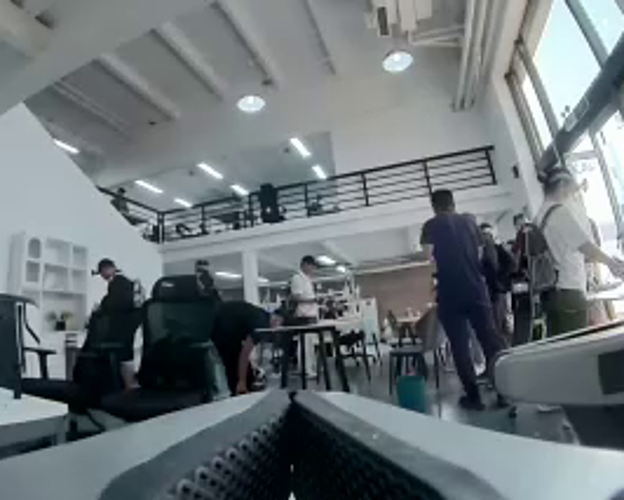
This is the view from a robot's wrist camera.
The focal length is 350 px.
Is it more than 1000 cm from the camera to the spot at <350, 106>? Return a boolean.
False
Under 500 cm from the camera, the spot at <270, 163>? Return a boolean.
False
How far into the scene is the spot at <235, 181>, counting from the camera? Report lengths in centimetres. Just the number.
862.9
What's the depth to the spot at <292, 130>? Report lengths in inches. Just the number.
311.1
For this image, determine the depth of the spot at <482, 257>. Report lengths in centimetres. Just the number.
286.4
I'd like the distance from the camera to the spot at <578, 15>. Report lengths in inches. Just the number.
118.1
